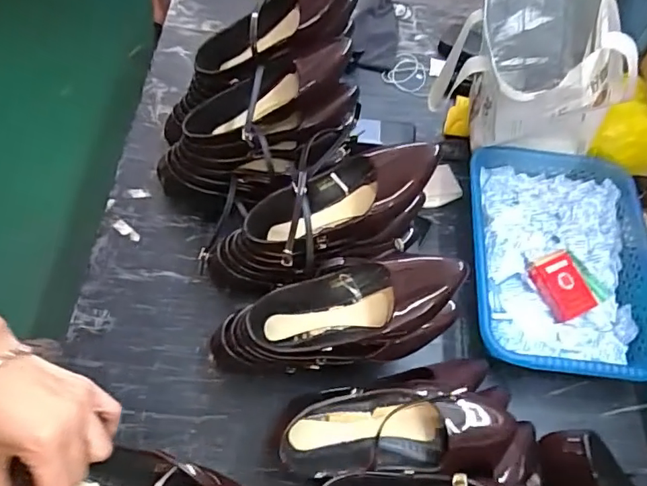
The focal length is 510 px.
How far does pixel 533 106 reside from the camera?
2.020 feet

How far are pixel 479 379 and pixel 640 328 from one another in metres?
0.245

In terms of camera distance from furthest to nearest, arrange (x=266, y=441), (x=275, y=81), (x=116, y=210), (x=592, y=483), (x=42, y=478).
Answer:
(x=116, y=210), (x=275, y=81), (x=266, y=441), (x=592, y=483), (x=42, y=478)

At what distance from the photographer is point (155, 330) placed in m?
0.656

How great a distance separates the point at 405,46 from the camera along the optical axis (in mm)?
972

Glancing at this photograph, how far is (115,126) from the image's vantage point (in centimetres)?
198.4

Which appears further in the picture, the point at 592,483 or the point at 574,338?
the point at 574,338

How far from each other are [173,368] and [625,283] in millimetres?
608

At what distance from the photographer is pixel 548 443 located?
21.60 inches

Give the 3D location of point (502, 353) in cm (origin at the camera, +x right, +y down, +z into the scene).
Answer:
(20.9, 12.9, 59.0)

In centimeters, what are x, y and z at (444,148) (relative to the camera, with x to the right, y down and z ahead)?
(19.8, -15.4, 82.6)

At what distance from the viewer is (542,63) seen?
0.818m

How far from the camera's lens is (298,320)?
1.908 ft

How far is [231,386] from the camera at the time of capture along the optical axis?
623 mm

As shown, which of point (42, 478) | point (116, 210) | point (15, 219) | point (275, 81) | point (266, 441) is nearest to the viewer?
point (42, 478)

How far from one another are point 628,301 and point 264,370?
0.492 m

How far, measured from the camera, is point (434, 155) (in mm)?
552

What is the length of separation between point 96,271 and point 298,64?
1.270 feet

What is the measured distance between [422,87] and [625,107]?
326mm

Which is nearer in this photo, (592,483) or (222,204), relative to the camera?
(592,483)

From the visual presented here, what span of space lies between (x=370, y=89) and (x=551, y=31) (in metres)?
0.303

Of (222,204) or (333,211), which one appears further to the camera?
(222,204)

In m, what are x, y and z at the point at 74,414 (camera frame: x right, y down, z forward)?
(-0.178, 0.122, 0.368)
